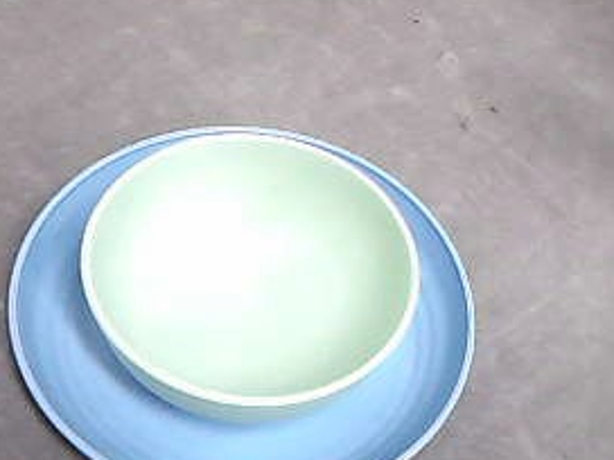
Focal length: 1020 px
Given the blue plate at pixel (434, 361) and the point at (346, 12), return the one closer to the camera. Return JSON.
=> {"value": "blue plate at pixel (434, 361)"}
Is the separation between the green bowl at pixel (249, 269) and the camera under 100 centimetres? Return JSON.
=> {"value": true}
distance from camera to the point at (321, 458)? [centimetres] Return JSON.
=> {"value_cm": 42.8}
